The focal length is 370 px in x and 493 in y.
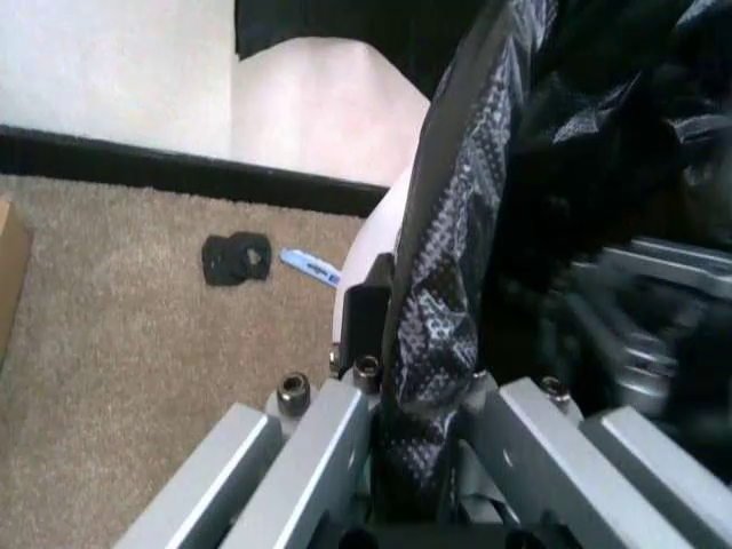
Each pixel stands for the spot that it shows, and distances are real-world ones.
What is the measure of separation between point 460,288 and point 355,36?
40.0 cm

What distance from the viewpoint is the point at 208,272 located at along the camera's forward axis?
0.47 meters

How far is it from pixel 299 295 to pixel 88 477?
0.27 metres

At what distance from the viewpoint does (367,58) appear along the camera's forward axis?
1.494 ft

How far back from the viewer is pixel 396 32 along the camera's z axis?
41.6 cm

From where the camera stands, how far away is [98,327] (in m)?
0.40

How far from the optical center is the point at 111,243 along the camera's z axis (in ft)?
1.45

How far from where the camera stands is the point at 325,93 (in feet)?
1.55

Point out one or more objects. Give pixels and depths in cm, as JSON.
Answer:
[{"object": "garbage bag", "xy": [442, 287], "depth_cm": 8.4}]

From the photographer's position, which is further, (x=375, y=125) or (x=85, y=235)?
(x=375, y=125)

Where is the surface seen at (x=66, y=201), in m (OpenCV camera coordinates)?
(-0.359, -0.068, 0.441)

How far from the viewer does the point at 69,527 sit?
31.8 cm

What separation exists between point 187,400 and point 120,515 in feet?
0.31

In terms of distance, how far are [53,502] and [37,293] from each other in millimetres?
168

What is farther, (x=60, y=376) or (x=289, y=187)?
(x=289, y=187)

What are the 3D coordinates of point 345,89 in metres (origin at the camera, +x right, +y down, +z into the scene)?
(-0.024, -0.180, 0.475)

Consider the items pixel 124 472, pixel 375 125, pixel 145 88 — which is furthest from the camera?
pixel 375 125

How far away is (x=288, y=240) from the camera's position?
54.6cm
